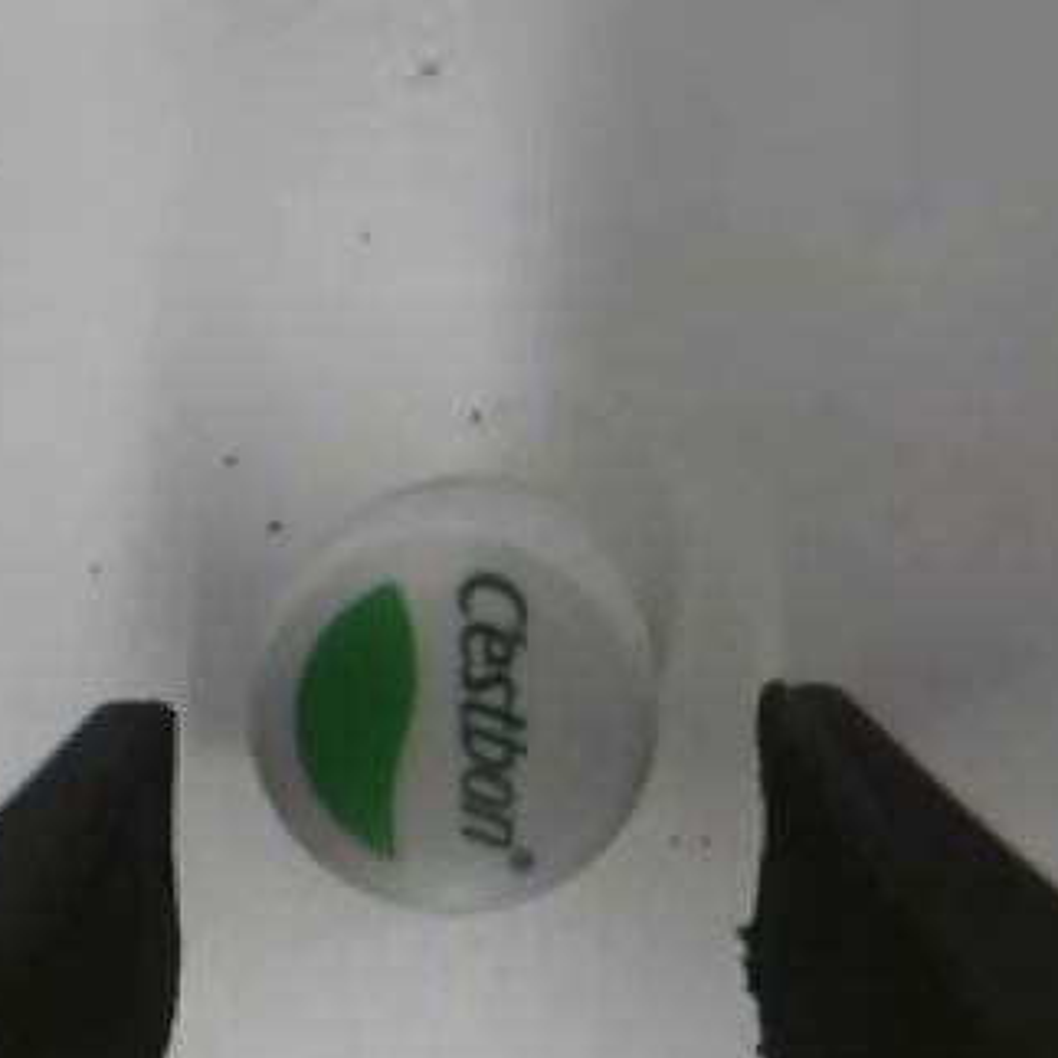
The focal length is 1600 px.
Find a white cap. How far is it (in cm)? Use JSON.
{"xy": [450, 696], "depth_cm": 11.1}
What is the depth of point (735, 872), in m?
0.135
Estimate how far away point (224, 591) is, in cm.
13.5
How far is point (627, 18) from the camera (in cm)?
12.2
